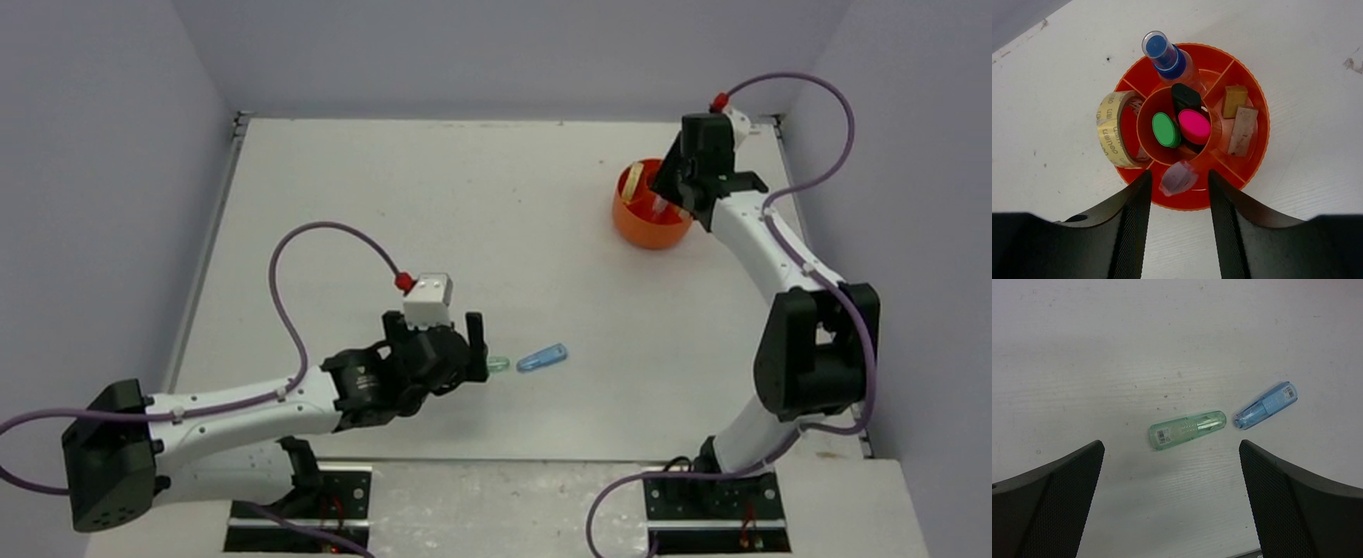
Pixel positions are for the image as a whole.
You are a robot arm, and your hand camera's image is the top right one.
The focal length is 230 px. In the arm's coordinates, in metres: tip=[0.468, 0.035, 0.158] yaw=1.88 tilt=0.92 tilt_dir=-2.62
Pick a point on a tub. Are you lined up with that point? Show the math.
Tub: pixel (1253, 168)
Spot straight below the gripper: (1187, 167)
Gap right in the image ≈ 0.047 m
Gap up in the image ≈ -0.004 m
Image right, in the arm's axes = (cos(yaw), sin(yaw)) = (cos(1.88), sin(1.88)) = (-0.304, 0.953)
Image up, in the arm's axes = (-sin(yaw), cos(yaw)) = (-0.953, -0.304)
Move = gap right · image right + gap up · image up = 0.047 · (-0.304, 0.953) + (-0.004) · (-0.953, -0.304) = (-0.010, 0.046) m
Target = tip + move = (0.468, 0.035) + (-0.010, 0.046) = (0.458, 0.081) m
Length of the move = √((-0.010)² + 0.046²) = 0.047 m
Lined up (within 0.02 m)? 0.047 ≥ 0.02, so no
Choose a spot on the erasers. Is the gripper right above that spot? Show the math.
Erasers: pixel (1242, 130)
Spot straight below the gripper: (1187, 167)
Gap right in the image ≈ 0.039 m
Gap up in the image ≈ 0.032 m
Image right, in the arm's axes = (cos(yaw), sin(yaw)) = (cos(1.88), sin(1.88)) = (-0.304, 0.953)
Image up, in the arm's axes = (-sin(yaw), cos(yaw)) = (-0.953, -0.304)
Move = gap right · image right + gap up · image up = 0.039 · (-0.304, 0.953) + 0.032 · (-0.953, -0.304) = (-0.042, 0.027) m
Target = tip + move = (0.468, 0.035) + (-0.042, 0.027) = (0.426, 0.062) m
Length of the move = √((-0.042)² + 0.027²) = 0.050 m
Lined up (within 0.02 m)? 0.050 ≥ 0.02, so no
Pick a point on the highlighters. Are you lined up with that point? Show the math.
Highlighters: pixel (1195, 125)
Spot straight below the gripper: (1187, 167)
Gap right in the image ≈ 0.006 m
Gap up in the image ≈ 0.031 m
Image right, in the arm's axes = (cos(yaw), sin(yaw)) = (cos(1.88), sin(1.88)) = (-0.304, 0.953)
Image up, in the arm's axes = (-sin(yaw), cos(yaw)) = (-0.953, -0.304)
Move = gap right · image right + gap up · image up = 0.006 · (-0.304, 0.953) + 0.031 · (-0.953, -0.304) = (-0.031, -0.004) m
Target = tip + move = (0.468, 0.035) + (-0.031, -0.004) = (0.437, 0.031) m
Length of the move = √((-0.031)² + (-0.004)²) = 0.031 m
Lined up (within 0.02 m)? 0.031 ≥ 0.02, so no
